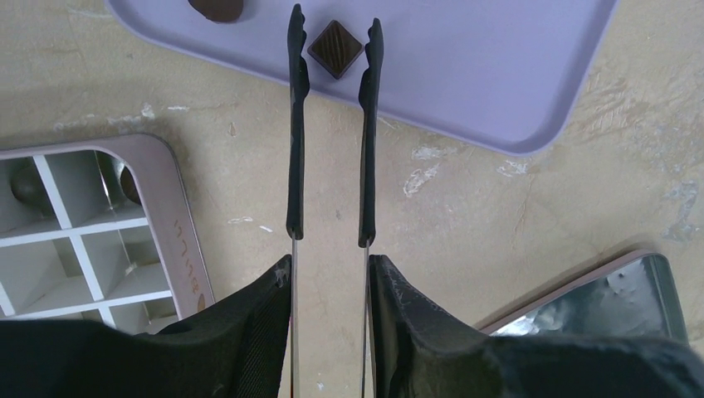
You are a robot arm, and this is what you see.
Prompt: How far past the fingertips, in the pointing direction, is the dark brown square chocolate in mm? Number only.
Response: 135

Prompt: How far past the fingertips, in the pointing direction, is the lilac tray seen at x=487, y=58 in mm? Number only.
Response: 156

Prompt: Is the lilac tray positioned to the left or right of the gripper in this frame?
Response: right

Prompt: Exercise: find the lateral displacement from the fingertips to the dark brown square chocolate. Use mm. Number only. Use signs: + is right.
Response: -5

